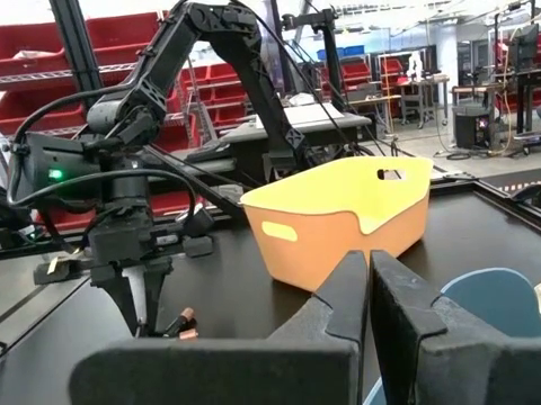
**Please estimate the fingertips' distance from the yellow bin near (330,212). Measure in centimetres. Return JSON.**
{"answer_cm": 29.7}

